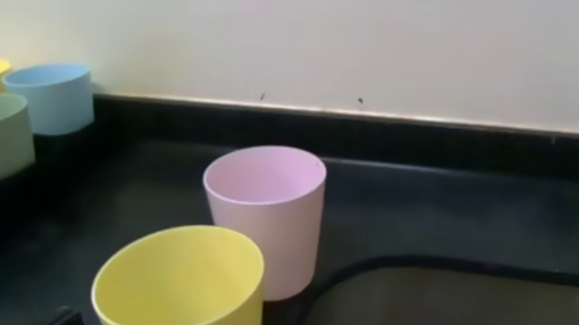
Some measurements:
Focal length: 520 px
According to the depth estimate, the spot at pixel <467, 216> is 42 cm from the camera.
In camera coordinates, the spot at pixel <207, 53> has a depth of 52 cm.
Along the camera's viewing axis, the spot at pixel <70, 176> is 49 cm out.
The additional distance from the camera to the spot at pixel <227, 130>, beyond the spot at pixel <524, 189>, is 9 cm.
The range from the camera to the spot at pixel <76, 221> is 44 cm.
